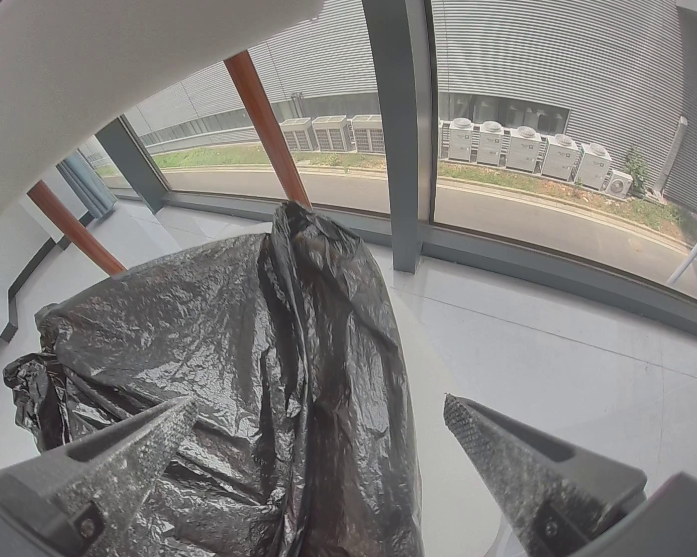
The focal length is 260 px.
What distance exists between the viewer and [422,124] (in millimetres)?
450

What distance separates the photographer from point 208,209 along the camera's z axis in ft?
3.674

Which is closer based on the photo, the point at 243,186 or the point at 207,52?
the point at 207,52

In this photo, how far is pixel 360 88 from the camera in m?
0.537

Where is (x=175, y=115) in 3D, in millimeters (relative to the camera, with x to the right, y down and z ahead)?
(-692, -679, 816)

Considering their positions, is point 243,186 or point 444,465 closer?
point 444,465

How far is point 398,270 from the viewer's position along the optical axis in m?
0.753

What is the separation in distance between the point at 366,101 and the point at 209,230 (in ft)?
2.782

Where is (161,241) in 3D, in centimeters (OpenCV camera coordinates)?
(-91.7, -18.1, 107.7)

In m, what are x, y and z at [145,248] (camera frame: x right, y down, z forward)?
(-1.017, -0.150, 1.075)

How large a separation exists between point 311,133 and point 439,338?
0.663 meters

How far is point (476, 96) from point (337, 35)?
1.070 ft

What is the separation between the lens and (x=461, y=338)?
1.995ft

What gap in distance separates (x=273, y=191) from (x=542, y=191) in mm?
891

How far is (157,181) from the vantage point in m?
1.202

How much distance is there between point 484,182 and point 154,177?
158.6 cm

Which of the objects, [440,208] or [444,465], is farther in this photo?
[440,208]

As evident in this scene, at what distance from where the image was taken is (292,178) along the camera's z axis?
1.065ft

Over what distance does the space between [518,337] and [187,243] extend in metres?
1.245

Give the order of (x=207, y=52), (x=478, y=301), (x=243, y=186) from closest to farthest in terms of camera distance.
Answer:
(x=207, y=52), (x=478, y=301), (x=243, y=186)

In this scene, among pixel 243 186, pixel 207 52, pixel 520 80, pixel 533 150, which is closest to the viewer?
pixel 207 52

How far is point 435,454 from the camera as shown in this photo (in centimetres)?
46.7

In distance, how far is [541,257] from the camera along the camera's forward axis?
0.638m
